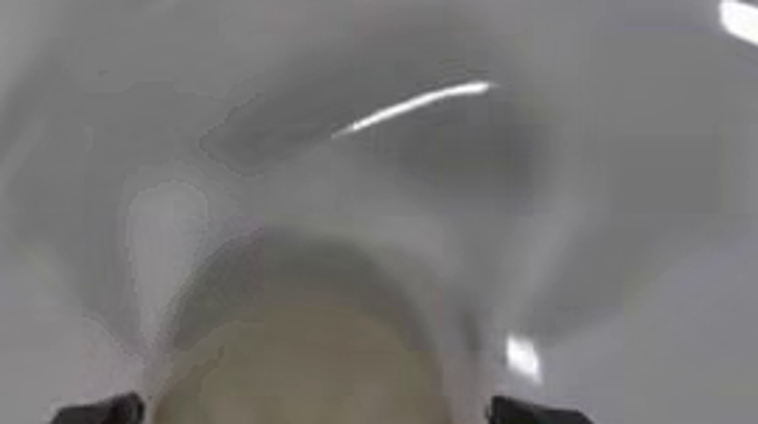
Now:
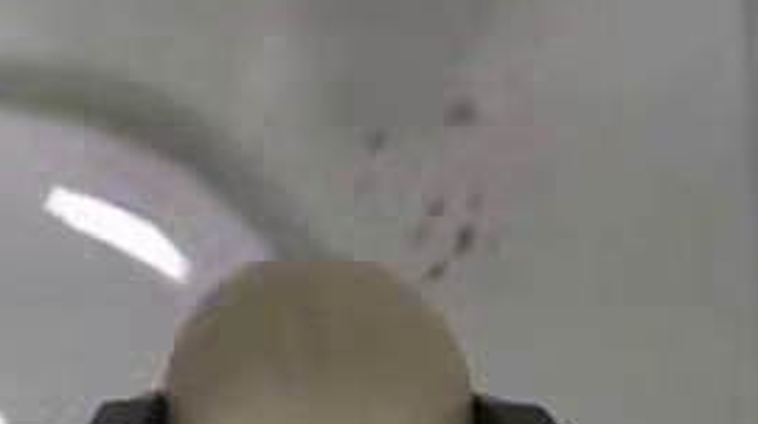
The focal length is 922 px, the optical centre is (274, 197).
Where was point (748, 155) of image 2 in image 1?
out of view
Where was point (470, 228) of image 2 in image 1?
out of view
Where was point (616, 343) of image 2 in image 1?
out of view
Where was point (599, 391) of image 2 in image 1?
out of view
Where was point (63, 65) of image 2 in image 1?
out of view
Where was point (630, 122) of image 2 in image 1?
out of view
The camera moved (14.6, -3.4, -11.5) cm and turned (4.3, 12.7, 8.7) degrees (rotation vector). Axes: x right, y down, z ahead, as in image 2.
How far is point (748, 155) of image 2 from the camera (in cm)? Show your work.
In image 1: out of view, so can't triangulate
Depth by eye ≈ 43.9 cm
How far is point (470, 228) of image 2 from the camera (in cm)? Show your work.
In image 1: out of view, so can't triangulate
Depth by eye ≈ 41.3 cm
